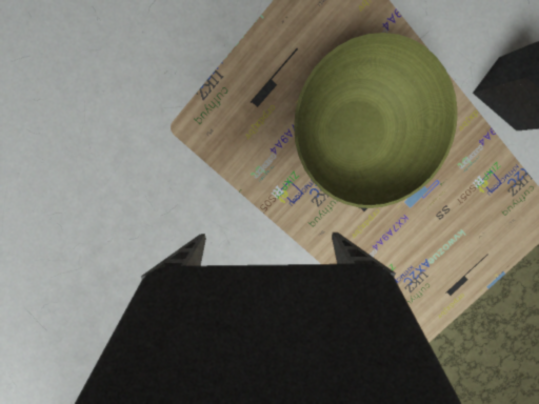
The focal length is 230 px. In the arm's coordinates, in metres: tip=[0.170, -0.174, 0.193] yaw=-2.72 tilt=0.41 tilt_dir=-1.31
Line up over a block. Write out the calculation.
Block: pixel (514, 87)
Going straight down, the gripper lands at: (262, 200)
Gap right in the image ≈ 0.249 m
Gap up in the image ≈ 0.114 m
Image right, in the arm's axes = (cos(yaw), sin(yaw)) = (cos(-2.72), sin(-2.72)) = (-0.912, -0.409)
Image up, in the arm's axes = (-sin(yaw), cos(yaw)) = (0.409, -0.912)
Move = gap right · image right + gap up · image up = 0.249 · (-0.912, -0.409) + 0.114 · (0.409, -0.912) = (-0.180, -0.206) m
Goal = tip + move = (0.170, -0.174) + (-0.180, -0.206) = (-0.010, -0.380) m
Length of the move = √((-0.180)² + (-0.206)²) = 0.274 m
Already lined up (within 0.02 m)? 0.274 ≥ 0.02, so no
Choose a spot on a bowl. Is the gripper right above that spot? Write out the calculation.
Bowl: pixel (375, 120)
Going straight down, the gripper lands at: (262, 200)
Gap right in the image ≈ 0.129 m
Gap up in the image ≈ 0.089 m
Image right, in the arm's axes = (cos(yaw), sin(yaw)) = (cos(-2.72), sin(-2.72)) = (-0.912, -0.409)
Image up, in the arm's axes = (-sin(yaw), cos(yaw)) = (0.409, -0.912)
Move = gap right · image right + gap up · image up = 0.129 · (-0.912, -0.409) + 0.089 · (0.409, -0.912) = (-0.081, -0.134) m
Goal = tip + move = (0.170, -0.174) + (-0.081, -0.134) = (0.089, -0.308) m
Length of the move = √((-0.081)² + (-0.134)²) = 0.157 m
Lined up (within 0.02 m)? 0.157 ≥ 0.02, so no
